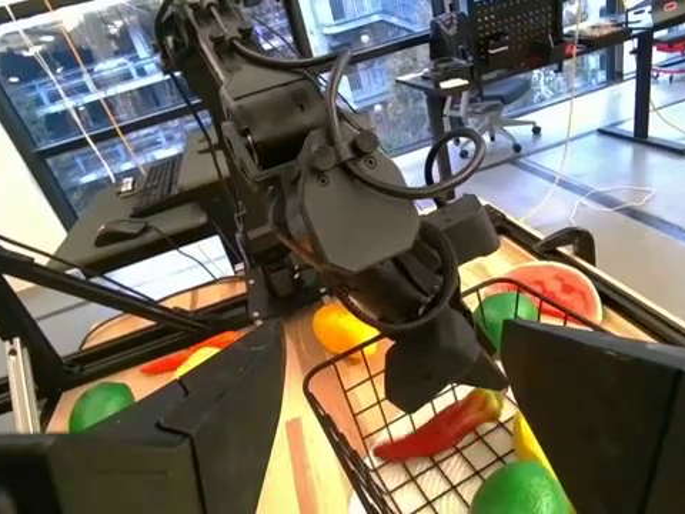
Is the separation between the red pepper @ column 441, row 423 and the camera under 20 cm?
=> no
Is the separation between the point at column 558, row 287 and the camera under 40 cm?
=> no
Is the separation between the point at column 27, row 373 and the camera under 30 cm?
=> no
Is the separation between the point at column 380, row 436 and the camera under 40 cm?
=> no
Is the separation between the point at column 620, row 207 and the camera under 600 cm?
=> yes
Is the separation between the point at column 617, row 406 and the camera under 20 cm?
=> yes
